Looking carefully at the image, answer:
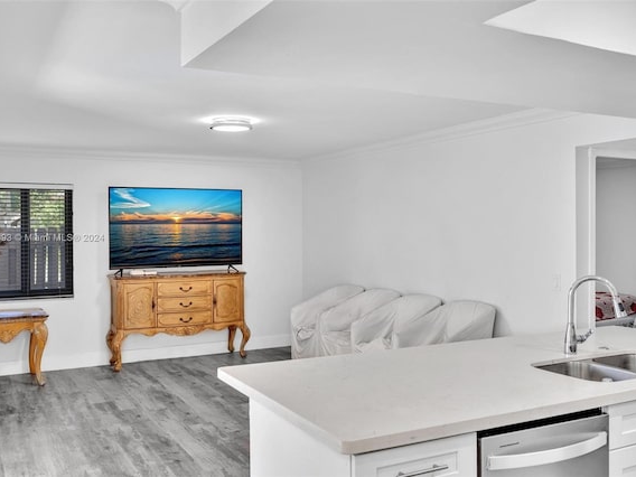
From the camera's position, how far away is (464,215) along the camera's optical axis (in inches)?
214

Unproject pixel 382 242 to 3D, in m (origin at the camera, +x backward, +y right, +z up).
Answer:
(-6.57, 0.66, -0.04)

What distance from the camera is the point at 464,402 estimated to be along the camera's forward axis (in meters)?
2.13

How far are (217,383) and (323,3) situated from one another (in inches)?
197

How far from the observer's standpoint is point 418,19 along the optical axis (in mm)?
1741

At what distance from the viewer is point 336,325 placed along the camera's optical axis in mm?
6390

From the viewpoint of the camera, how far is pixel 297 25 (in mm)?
1737

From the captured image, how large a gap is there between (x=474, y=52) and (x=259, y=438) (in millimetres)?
1569

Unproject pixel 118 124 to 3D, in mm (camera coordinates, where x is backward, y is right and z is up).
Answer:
(-5249, -1648, 937)

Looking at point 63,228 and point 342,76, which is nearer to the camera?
point 342,76

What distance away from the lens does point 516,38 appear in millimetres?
1942

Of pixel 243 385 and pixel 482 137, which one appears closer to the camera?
pixel 243 385

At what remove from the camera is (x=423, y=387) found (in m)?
2.32

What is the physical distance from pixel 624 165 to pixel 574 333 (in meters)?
4.21

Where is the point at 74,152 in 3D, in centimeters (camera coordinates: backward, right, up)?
(-686, -262, 92)

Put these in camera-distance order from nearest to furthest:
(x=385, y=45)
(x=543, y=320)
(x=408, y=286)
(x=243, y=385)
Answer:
1. (x=385, y=45)
2. (x=243, y=385)
3. (x=543, y=320)
4. (x=408, y=286)

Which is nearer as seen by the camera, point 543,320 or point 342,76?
point 342,76

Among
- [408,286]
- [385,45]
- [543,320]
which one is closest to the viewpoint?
[385,45]

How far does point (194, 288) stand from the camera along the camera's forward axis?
7096mm

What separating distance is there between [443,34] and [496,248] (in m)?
3.45

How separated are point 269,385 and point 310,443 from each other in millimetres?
405

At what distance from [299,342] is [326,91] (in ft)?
11.4

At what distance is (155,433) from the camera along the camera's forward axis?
460 cm
